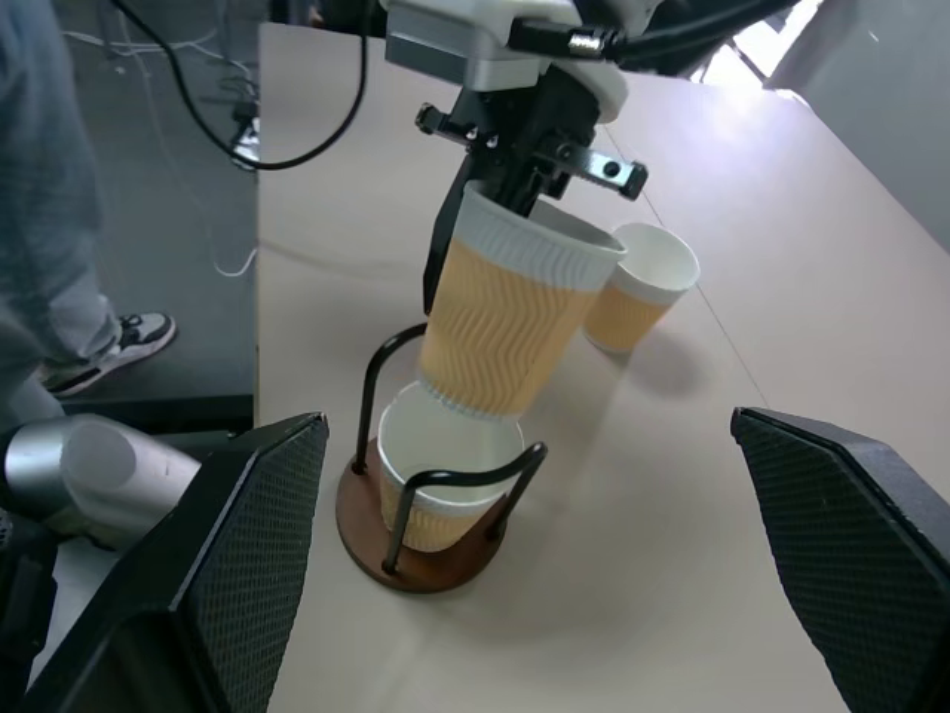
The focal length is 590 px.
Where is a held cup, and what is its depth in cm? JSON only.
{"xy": [512, 303], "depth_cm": 22.3}
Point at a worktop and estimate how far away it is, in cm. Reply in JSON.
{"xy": [774, 314], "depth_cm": 55.6}
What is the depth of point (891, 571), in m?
0.066
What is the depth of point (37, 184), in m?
0.706
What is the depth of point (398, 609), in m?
0.325
